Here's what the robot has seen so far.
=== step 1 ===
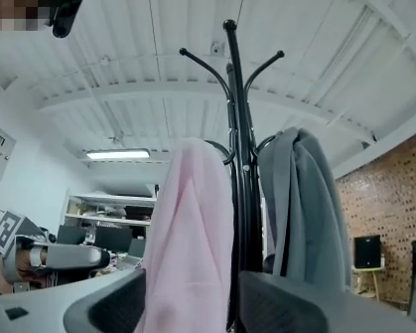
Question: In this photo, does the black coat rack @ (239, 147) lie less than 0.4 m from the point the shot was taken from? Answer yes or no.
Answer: yes

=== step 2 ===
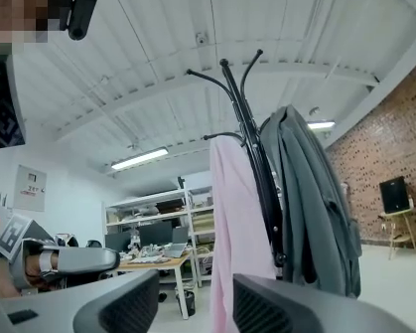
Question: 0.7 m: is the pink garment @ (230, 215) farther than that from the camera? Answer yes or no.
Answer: no

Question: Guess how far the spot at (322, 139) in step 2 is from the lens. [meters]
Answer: Roughly 3.38 m.

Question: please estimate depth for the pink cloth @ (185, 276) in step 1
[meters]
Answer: It's roughly 0.12 m from the lens.

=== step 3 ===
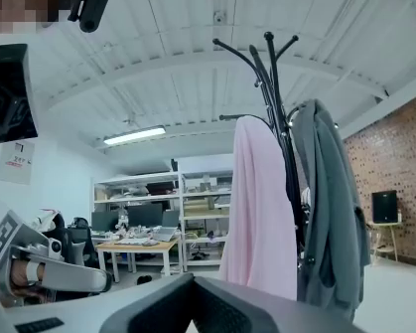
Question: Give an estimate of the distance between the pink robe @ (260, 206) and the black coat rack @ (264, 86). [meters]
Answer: Somewhere around 0.38 m.

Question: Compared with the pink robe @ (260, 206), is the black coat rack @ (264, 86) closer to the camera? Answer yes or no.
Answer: no

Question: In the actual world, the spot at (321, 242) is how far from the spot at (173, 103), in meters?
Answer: It's about 2.62 m.

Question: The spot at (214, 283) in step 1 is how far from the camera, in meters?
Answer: Depth: 0.12 m.

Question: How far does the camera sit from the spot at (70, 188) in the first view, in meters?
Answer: The camera is 2.39 m from the spot at (70, 188) in the first view.

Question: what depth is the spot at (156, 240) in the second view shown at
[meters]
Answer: Roughly 2.10 m from the viewpoint.

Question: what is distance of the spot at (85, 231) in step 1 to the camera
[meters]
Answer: 1.76 m from the camera.

